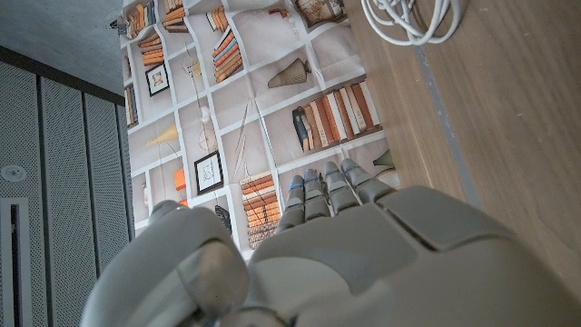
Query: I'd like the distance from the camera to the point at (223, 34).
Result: 69.0 cm.
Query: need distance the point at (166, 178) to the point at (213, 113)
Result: 25.6 cm.
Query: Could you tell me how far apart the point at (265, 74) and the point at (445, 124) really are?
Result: 50.4 cm.
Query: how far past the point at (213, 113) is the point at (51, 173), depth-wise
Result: 38.5 cm.
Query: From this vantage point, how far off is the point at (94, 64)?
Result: 120.7 cm.
